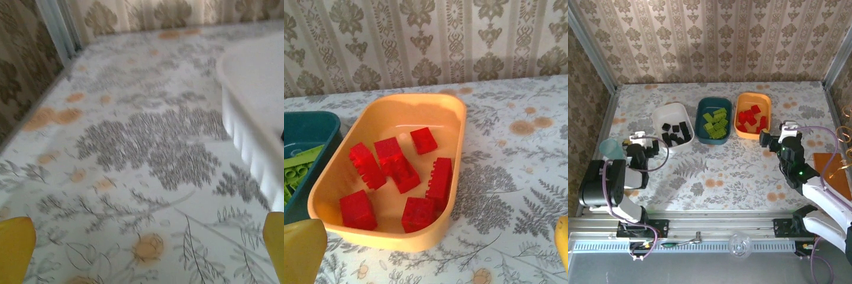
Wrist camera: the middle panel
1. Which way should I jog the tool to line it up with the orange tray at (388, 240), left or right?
left
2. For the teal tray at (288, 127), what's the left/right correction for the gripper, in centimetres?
left: 25.7
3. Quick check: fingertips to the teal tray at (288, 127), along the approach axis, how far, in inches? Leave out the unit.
11.9
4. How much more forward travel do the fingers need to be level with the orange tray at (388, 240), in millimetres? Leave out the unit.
85
